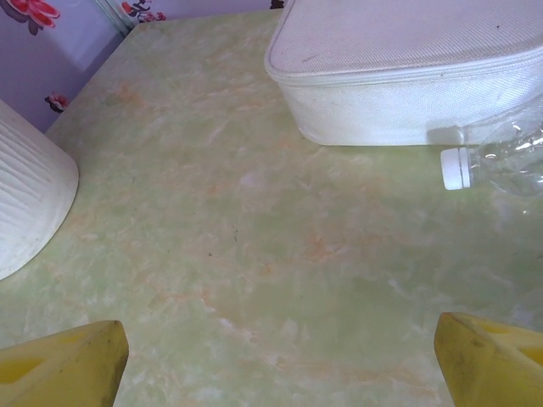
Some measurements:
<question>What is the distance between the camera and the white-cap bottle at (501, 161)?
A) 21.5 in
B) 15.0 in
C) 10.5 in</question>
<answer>C</answer>
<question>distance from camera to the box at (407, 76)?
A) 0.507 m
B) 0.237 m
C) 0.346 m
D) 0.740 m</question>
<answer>B</answer>
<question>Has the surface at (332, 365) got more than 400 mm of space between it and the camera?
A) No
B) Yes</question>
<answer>A</answer>
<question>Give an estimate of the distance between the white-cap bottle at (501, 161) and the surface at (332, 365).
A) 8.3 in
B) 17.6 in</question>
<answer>A</answer>
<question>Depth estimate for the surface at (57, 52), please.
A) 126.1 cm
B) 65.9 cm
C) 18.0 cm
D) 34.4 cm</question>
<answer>B</answer>
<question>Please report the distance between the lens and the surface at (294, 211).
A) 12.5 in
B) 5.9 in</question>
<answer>A</answer>
